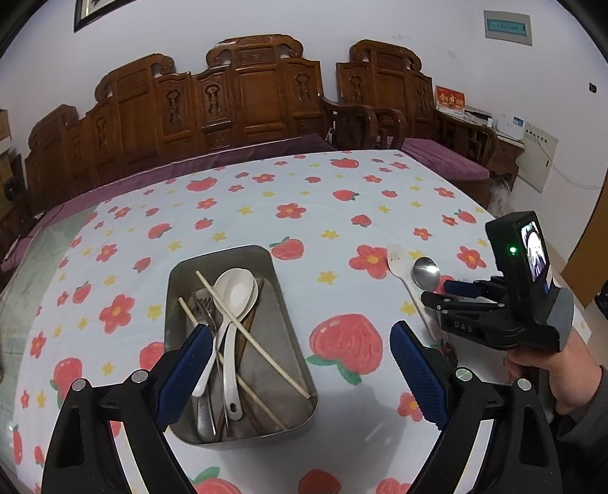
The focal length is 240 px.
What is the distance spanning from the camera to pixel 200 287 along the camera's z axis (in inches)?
11.63

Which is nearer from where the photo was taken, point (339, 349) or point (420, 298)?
point (339, 349)

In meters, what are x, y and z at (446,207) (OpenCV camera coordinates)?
(0.311, -0.090, 0.463)

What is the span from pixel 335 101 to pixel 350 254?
1269 mm

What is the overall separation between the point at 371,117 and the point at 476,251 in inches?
24.15

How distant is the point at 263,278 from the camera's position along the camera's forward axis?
0.310 metres

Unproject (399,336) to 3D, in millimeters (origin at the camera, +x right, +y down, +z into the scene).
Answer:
(45, 42, 103)

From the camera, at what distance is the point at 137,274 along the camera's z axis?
1.068 feet

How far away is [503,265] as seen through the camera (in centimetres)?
14.4

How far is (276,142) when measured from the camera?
117.0 centimetres

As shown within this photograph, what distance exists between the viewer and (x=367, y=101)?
4.054 ft

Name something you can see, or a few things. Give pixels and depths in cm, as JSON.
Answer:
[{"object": "metal tray", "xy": [179, 275], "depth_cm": 26.2}, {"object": "fork", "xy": [397, 261], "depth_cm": 33.5}, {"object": "spoon", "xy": [425, 272], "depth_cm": 29.5}]

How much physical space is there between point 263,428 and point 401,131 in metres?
0.957

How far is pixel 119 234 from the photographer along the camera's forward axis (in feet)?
1.365

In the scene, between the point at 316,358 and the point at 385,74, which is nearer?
the point at 316,358

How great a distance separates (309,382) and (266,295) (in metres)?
0.123

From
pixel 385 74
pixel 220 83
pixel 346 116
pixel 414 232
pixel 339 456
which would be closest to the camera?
pixel 339 456

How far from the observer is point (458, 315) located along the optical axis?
0.181 meters
